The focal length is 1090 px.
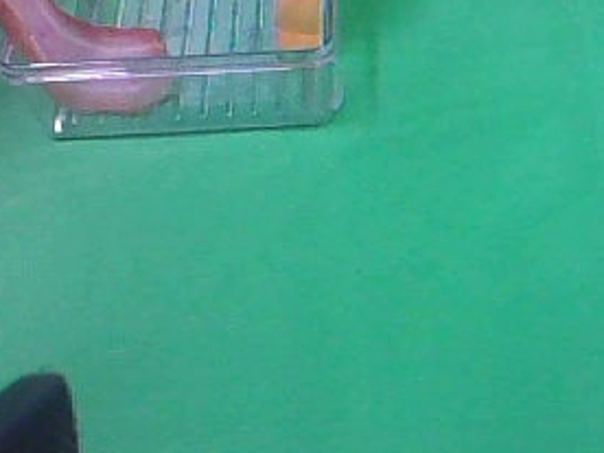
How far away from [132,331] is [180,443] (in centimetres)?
4.9

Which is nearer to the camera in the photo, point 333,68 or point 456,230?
point 456,230

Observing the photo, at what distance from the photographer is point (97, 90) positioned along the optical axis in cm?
45.7

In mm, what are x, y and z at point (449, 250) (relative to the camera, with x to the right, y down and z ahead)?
(56, 9, 416)

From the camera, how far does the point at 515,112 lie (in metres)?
0.453

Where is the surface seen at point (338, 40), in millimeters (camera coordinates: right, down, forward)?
(16, -84, 488)

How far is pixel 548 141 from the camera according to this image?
0.442m

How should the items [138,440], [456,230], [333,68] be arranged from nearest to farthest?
[138,440] → [456,230] → [333,68]

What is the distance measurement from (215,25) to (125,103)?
0.212 ft

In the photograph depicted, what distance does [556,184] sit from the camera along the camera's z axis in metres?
0.428

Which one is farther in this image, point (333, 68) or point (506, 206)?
point (333, 68)

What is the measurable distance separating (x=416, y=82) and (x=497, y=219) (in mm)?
81

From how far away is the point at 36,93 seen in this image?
459mm

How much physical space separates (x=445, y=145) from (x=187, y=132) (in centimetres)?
10.8

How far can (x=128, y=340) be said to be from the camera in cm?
40.9

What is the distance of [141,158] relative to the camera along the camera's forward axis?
459mm

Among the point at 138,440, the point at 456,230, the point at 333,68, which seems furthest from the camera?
the point at 333,68

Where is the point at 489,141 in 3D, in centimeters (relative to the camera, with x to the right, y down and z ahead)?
(7.7, -3.5, 44.5)

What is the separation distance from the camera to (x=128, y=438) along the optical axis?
387 millimetres

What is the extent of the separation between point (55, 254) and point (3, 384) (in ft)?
0.180

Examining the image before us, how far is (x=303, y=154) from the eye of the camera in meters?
0.452

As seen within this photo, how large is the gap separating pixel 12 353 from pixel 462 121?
19.7 centimetres
